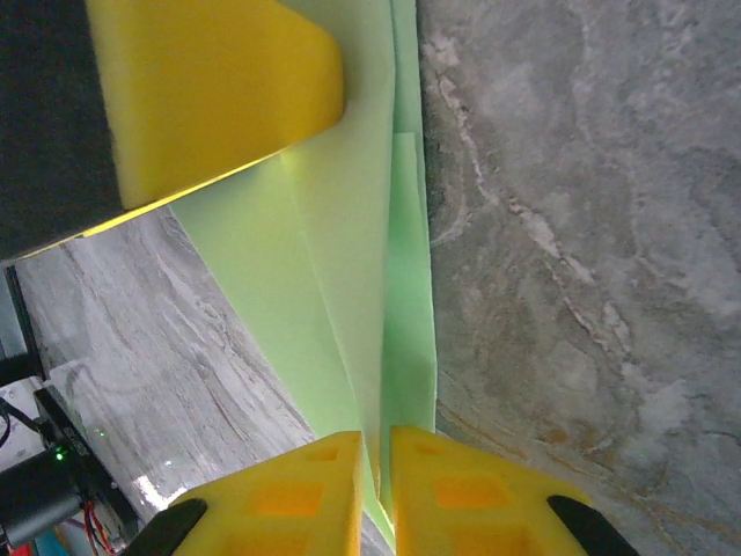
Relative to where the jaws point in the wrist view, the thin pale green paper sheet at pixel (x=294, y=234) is 3 centimeters up.
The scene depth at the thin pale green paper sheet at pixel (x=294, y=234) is 11 centimeters.
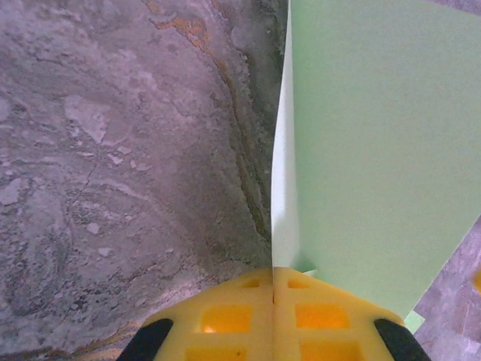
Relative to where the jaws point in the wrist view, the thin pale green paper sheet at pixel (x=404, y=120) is 4 centimeters up.
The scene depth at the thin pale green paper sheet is 10 centimeters.
